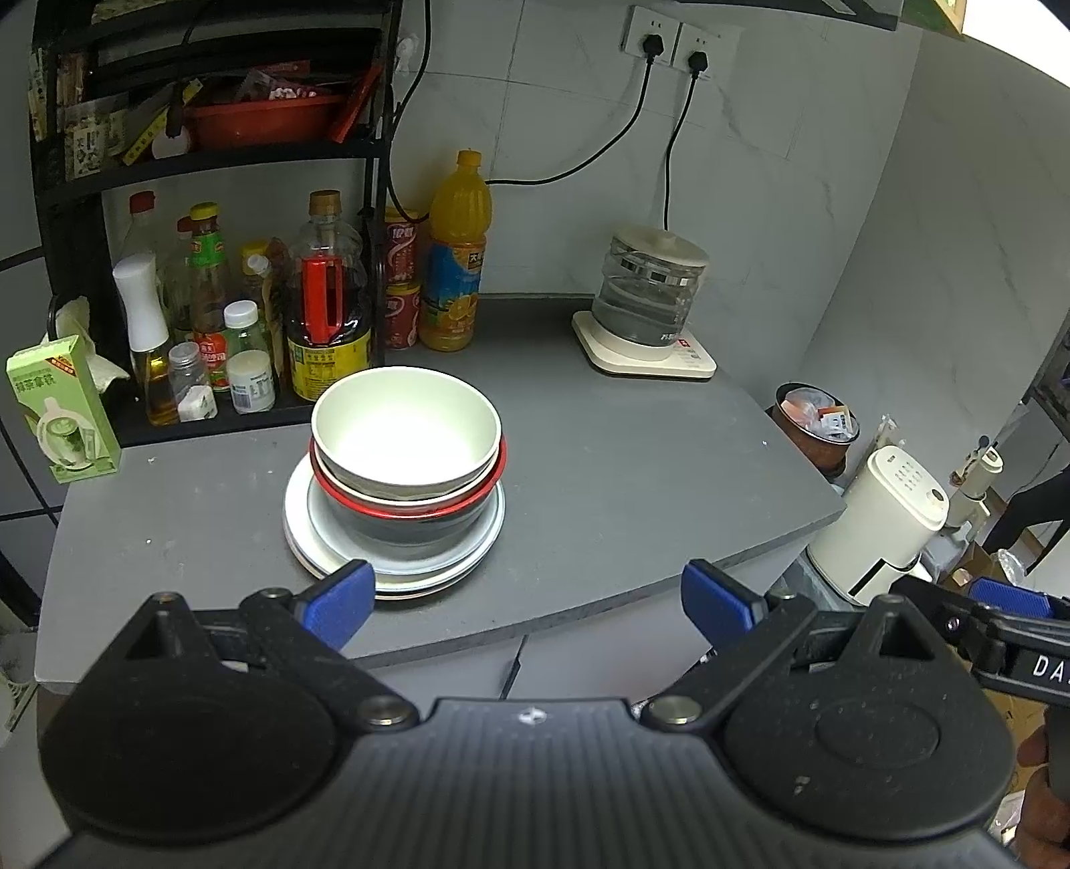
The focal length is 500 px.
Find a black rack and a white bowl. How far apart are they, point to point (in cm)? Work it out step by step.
Black rack: at (362, 40), depth: about 40.5 cm
White bowl: at (395, 432), depth: about 43.6 cm
Difference in the image plane: about 45.5 cm
Depth difference = 43.6 - 40.5 = 3.1 cm
Distance = sqrt(difference in the image plane^2 + depth difference^2) = sqrt(45.5^2 + 3.1^2) = 45.6 cm
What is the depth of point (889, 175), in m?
0.847
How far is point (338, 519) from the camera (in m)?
0.399
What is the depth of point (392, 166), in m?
0.569
